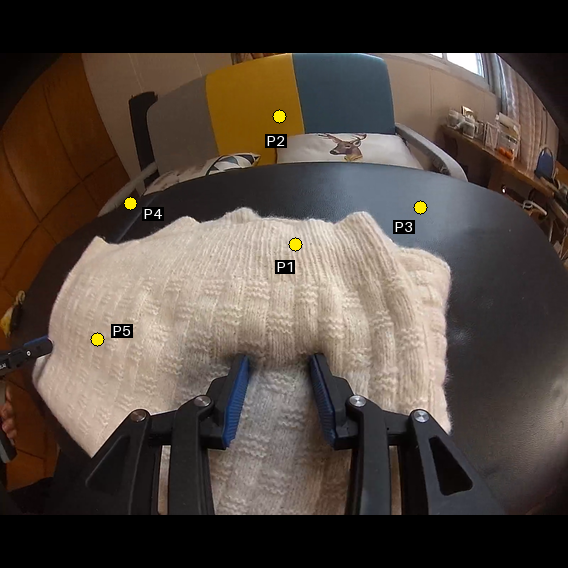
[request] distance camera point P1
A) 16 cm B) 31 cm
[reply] A)
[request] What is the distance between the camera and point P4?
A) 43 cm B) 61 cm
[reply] A)
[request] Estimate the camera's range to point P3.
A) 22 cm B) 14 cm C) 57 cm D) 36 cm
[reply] A)
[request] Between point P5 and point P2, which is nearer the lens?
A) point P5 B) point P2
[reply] A)
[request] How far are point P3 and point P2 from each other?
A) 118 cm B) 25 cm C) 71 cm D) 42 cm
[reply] C)
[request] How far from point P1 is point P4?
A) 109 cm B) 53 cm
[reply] B)
